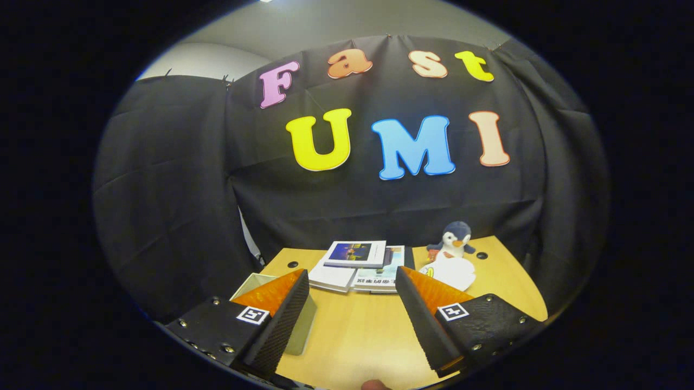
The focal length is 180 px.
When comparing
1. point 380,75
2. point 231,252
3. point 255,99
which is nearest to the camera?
point 380,75

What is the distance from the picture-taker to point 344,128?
74.0 cm

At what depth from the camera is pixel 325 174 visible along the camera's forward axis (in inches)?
32.66

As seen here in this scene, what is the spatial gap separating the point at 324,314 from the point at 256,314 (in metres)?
0.525

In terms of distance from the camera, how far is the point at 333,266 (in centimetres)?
62.1

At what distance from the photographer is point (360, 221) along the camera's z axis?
86.5 centimetres

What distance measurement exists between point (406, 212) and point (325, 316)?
1.980 feet

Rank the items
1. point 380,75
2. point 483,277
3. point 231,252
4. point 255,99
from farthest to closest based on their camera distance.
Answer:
point 231,252
point 255,99
point 380,75
point 483,277

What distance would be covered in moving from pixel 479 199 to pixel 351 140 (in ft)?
2.199

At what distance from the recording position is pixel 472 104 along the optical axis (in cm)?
56.0

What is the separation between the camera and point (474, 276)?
16.01 inches

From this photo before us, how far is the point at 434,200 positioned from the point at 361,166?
14.82 inches

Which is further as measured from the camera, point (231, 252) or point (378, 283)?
point (231, 252)

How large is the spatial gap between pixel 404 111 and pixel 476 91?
0.432 m

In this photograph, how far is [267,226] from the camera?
0.997 meters

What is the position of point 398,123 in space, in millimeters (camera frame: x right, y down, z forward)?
(198, -387, 683)

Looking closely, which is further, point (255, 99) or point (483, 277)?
point (255, 99)

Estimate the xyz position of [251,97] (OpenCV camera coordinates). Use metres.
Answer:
(-0.608, -0.724, 0.759)

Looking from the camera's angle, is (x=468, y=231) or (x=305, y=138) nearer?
(x=468, y=231)

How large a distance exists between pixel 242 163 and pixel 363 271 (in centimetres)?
94.3

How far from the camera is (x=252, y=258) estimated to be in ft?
3.432

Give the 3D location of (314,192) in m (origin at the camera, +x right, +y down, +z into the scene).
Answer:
(-0.186, -0.053, 0.869)

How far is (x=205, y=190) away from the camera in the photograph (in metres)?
0.737
